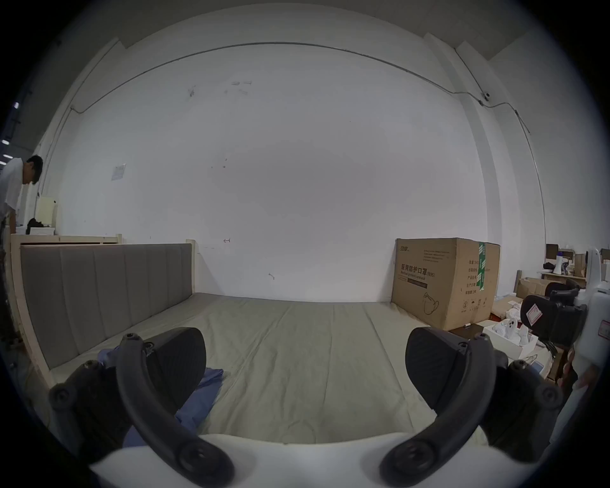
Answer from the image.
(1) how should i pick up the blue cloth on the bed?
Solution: pinch a raised fold and lift
(2) Give me the range from the camera to the bed at column 297, row 345. I need it in cm.
Solution: 63.8 centimetres.
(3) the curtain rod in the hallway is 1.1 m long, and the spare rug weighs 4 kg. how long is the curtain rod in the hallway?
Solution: the curtain rod in the hallway is 1.1 m long.
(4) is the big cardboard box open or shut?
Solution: the big cardboard box looks shut.
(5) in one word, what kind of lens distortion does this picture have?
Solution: fisheye
